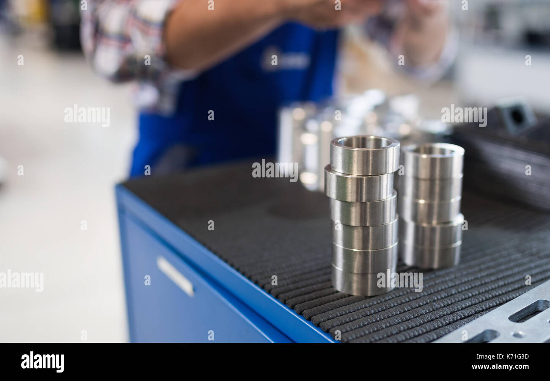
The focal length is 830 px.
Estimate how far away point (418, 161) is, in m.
0.76
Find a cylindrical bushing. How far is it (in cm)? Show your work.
Location: (364, 155)
Endpoints: (330, 155), (399, 155)
Apparent size = 399 - 330 = 69 px
True size ≈ 5.7 cm
Distance = focal length × true size / apparent size = 830 × 5.7 / 69 = 68.6 cm
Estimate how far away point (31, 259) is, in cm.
178.9
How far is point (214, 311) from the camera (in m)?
0.83
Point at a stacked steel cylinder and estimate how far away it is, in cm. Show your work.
Location: (363, 211)
Endpoints: (362, 294), (363, 136)
Apparent size = √((363 - 362)² + (294 - 136)²) = 158 px
True size ≈ 13.4 cm
Distance = focal length × true size / apparent size = 830 × 13.4 / 158 = 70.4 cm
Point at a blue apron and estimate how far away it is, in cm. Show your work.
Location: (240, 100)
Endpoints: (131, 170), (337, 36)
Apparent size = √((337 - 131)² + (170 - 36)²) = 246 px
True size ≈ 39.8 cm
Distance = focal length × true size / apparent size = 830 × 39.8 / 246 = 134.3 cm
